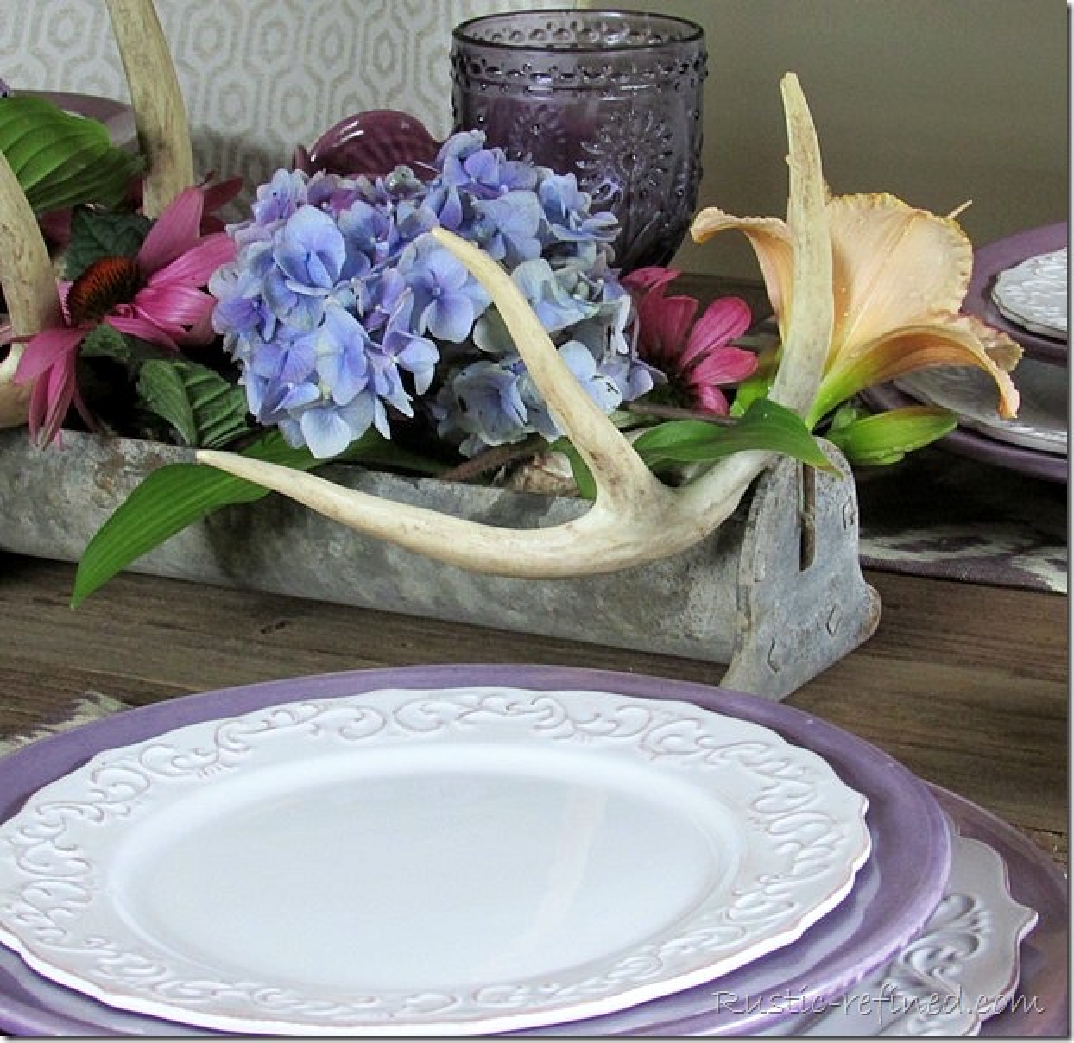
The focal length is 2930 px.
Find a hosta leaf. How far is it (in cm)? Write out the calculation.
Location: (199, 499)
Opposite edges: (78, 565), (375, 434)
Span in the image = √((375 - 78)² + (565 - 434)²) = 325 px
Real span ≈ 10.7 cm
Depth = focal length × real span / span in the image = 2930 × 10.7 / 325 = 96.5 cm
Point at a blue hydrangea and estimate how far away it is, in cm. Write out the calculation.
Location: (415, 304)
Opposite edges: (214, 315), (622, 290)
Span in the image = √((622 - 214)² + (315 - 290)²) = 409 px
Real span ≈ 13.4 cm
Depth = focal length × real span / span in the image = 2930 × 13.4 / 409 = 96.0 cm
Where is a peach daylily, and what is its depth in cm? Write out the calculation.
Location: (884, 296)
Opposite edges: (705, 209), (1012, 368)
Span in the image = √((1012 - 705)² + (368 - 209)²) = 346 px
Real span ≈ 11.4 cm
Depth = focal length × real span / span in the image = 2930 × 11.4 / 346 = 96.5 cm
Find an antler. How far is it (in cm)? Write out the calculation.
Location: (606, 453)
Opposite edges: (404, 546), (829, 282)
Span in the image = √((829 - 404)² + (546 - 282)²) = 500 px
Real span ≈ 15.5 cm
Depth = focal length × real span / span in the image = 2930 × 15.5 / 500 = 90.8 cm
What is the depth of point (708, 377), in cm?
100.8
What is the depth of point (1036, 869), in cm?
73.9
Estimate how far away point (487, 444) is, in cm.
97.3
